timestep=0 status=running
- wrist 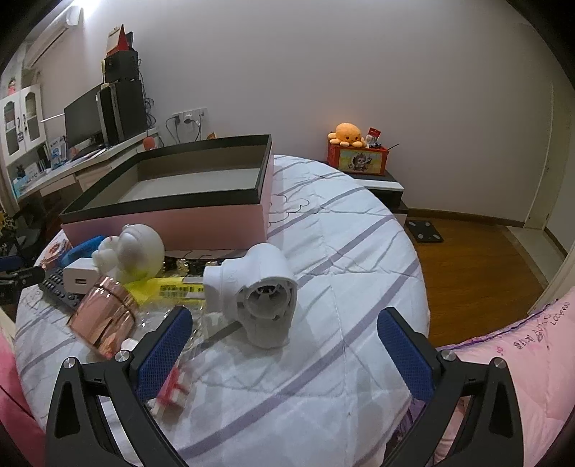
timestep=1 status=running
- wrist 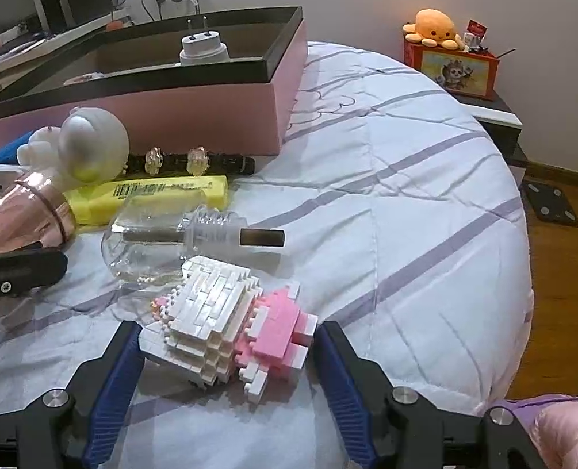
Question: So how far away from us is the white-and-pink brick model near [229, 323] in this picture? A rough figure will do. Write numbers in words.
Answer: One hundred three millimetres

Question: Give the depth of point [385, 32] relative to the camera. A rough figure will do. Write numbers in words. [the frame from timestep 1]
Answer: One thousand one hundred thirty-four millimetres

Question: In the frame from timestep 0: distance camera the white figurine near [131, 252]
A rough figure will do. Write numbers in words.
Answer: One hundred forty-seven millimetres

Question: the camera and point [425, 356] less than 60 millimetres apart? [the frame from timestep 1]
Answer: No

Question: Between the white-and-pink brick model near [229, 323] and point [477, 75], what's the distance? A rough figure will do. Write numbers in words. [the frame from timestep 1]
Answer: One thousand two hundred thirty-three millimetres

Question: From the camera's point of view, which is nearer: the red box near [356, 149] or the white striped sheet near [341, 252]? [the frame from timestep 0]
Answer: The white striped sheet

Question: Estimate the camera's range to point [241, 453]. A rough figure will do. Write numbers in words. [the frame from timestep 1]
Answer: Eighty-eight millimetres

